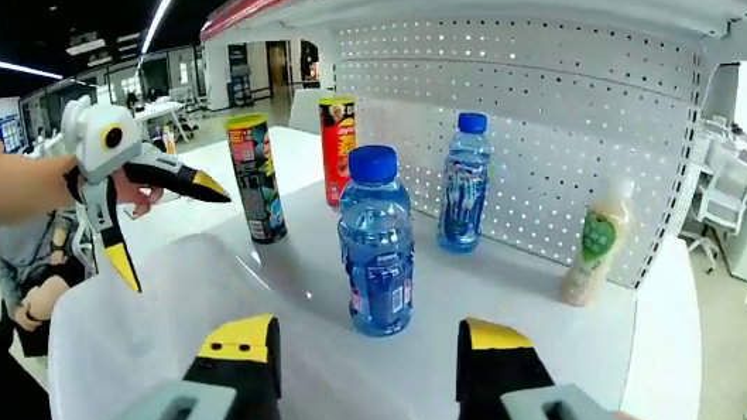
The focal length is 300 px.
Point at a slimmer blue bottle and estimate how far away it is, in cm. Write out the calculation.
Position in the image: (463, 184)
Edges: (444, 179), (488, 185)
Size in pixels = √((488 - 444)² + (185 - 179)²) = 44 px
Actual size ≈ 6.2 cm
Depth = focal length × actual size / size in pixels = 300 × 6.2 / 44 = 42.3 cm
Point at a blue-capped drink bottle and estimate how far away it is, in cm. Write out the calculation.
Position in the image: (377, 248)
Edges: (340, 243), (413, 238)
Size in pixels = √((413 - 340)² + (243 - 238)²) = 73 px
Actual size ≈ 6.4 cm
Depth = focal length × actual size / size in pixels = 300 × 6.4 / 73 = 26.3 cm
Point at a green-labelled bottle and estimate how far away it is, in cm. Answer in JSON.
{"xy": [595, 248], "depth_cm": 27.3}
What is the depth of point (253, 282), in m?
0.39
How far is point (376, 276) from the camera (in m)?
0.26
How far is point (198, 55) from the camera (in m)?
5.67
